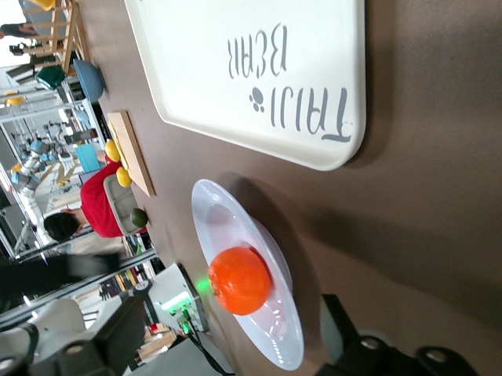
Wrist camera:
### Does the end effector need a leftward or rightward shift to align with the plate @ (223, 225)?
left

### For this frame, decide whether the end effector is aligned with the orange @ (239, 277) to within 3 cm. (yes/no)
no

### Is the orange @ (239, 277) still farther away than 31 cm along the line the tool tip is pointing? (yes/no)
no

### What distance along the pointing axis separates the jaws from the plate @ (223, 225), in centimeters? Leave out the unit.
20.8

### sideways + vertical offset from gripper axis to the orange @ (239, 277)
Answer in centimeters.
left: 0.1 / down: 4.7

